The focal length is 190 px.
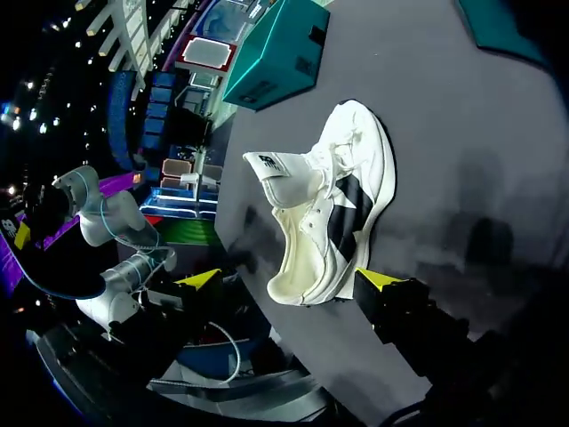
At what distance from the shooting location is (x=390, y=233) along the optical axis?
21.4 cm

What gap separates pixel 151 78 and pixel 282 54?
780.3cm

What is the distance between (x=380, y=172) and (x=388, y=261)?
0.375ft

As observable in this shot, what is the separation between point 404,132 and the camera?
0.20 metres

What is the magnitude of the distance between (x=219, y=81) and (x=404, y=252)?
8.07 metres

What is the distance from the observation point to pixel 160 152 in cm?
543.6

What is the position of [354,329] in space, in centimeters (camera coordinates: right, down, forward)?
(10.1, 19.2, 23.2)

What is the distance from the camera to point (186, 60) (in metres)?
4.75

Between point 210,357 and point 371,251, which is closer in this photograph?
point 371,251

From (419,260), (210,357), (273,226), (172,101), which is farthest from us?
(172,101)

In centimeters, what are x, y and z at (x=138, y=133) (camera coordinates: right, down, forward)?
(-536.2, -252.8, 478.6)

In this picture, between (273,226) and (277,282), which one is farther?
(273,226)

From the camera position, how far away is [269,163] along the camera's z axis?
16.9 centimetres

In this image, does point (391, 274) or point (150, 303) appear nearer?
point (150, 303)

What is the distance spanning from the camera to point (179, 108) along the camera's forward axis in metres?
5.35

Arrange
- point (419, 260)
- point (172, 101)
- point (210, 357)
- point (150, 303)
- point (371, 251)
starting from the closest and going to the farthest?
point (150, 303) < point (419, 260) < point (371, 251) < point (210, 357) < point (172, 101)

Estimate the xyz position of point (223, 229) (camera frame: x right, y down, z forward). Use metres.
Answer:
(-0.310, 0.120, 0.860)

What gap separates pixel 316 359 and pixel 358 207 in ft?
1.05

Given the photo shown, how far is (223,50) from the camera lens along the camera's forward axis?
17.247 ft

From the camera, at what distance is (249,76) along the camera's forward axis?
0.37 m

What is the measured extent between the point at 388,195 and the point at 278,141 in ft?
1.14

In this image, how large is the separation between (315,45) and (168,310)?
522 mm

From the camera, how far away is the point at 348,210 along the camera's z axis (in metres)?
0.20
